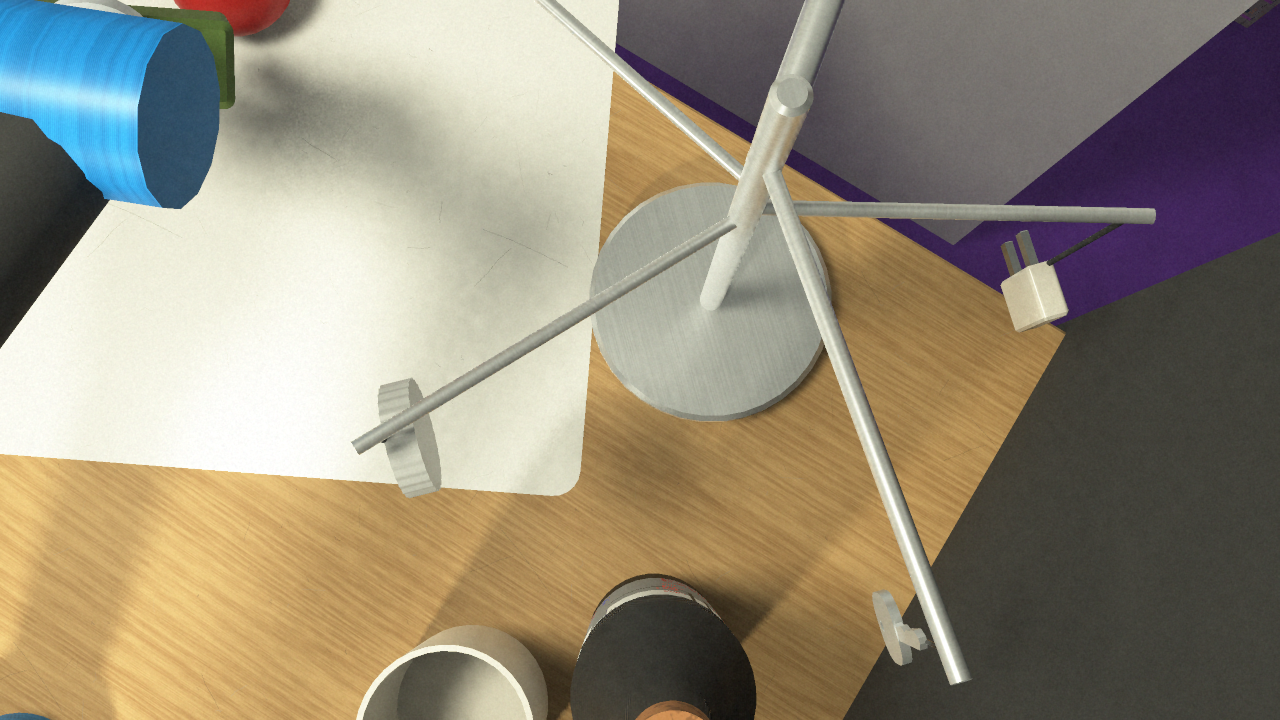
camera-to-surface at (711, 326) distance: 0.646 metres
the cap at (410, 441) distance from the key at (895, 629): 0.192 metres
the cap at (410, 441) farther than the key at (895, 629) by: 0.059 metres
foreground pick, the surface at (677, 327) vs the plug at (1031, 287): The plug at (1031, 287)
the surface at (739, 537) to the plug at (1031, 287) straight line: 0.224 metres
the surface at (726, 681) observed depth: 0.425 metres
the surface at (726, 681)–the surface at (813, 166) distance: 1.176 metres
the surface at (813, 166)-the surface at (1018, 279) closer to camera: The surface at (1018, 279)
